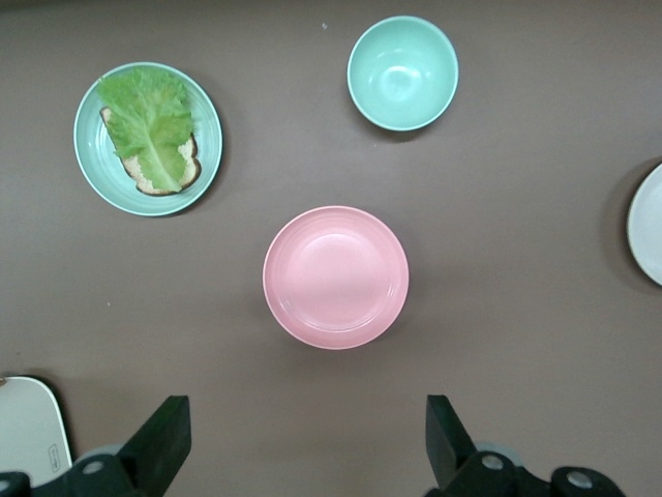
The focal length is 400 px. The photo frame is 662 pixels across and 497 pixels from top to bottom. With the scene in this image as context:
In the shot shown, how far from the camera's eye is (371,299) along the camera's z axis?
0.567 m

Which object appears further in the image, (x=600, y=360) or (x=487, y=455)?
(x=600, y=360)

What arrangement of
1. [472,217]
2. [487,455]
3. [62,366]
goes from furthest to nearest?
[62,366], [472,217], [487,455]

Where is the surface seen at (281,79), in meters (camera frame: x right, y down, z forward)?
(-0.071, -0.236, 0.543)

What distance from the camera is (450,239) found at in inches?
22.04

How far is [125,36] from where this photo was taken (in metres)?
0.542

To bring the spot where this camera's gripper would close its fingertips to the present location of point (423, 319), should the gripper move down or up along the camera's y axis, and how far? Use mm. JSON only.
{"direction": "down", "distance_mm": 33}

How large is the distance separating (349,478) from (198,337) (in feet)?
1.020

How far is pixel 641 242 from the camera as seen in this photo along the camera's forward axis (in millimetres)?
531

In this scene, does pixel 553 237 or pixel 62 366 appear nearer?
pixel 553 237

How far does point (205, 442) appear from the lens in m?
0.601

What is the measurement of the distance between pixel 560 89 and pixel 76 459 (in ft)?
2.895

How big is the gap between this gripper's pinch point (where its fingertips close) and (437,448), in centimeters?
5.5

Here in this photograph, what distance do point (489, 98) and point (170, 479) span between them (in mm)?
562

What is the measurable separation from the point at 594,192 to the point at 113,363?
73.1 cm

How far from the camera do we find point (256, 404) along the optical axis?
0.592m

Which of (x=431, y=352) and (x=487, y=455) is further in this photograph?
(x=431, y=352)

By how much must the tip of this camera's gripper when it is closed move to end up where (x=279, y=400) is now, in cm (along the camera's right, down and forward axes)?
(-7.0, 15.5, 42.6)

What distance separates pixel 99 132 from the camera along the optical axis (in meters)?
0.547

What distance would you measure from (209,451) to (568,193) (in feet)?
2.104

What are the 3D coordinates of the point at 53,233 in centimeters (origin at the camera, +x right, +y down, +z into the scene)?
(-40.5, -2.8, 57.2)

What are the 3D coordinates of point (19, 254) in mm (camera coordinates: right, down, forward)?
(-457, 2, 576)

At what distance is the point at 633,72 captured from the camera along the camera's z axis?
20.85 inches

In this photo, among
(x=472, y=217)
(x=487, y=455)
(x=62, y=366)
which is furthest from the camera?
(x=62, y=366)

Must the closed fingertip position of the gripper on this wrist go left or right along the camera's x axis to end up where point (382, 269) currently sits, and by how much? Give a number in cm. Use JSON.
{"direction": "right", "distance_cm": 7.7}

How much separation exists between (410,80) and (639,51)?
30.5cm

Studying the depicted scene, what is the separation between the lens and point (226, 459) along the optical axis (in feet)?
1.977
